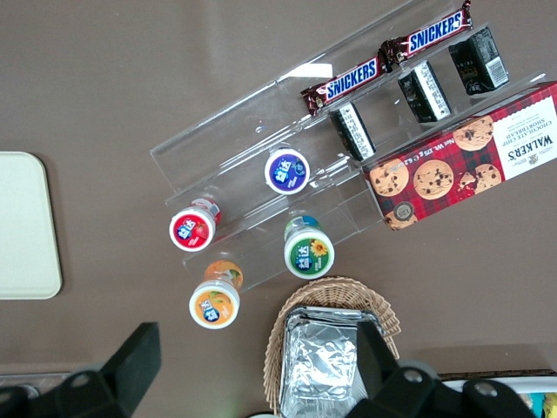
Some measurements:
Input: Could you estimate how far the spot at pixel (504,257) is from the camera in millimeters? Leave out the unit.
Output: 625
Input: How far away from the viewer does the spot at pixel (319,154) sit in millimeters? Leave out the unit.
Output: 581
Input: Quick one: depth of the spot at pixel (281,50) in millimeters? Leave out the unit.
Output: 543
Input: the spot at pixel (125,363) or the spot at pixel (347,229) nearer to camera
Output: spot at pixel (125,363)
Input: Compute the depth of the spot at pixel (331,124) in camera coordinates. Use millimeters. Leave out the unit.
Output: 565
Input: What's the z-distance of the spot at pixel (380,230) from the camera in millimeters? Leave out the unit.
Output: 604
